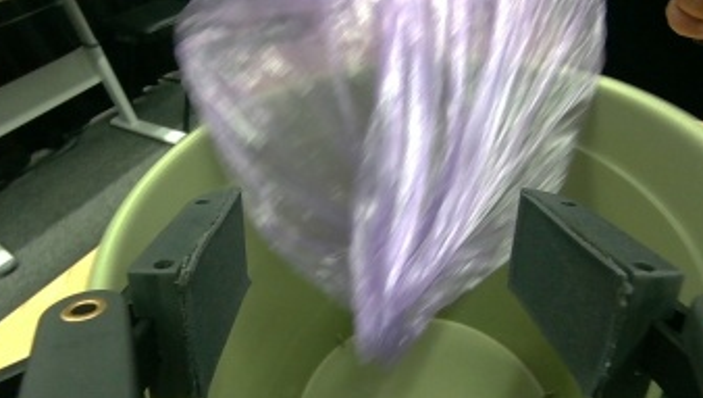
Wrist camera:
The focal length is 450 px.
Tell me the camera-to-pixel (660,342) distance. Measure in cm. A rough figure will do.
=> 7
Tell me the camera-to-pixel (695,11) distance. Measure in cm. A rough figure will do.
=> 25
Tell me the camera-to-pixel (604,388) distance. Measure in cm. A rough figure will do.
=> 8
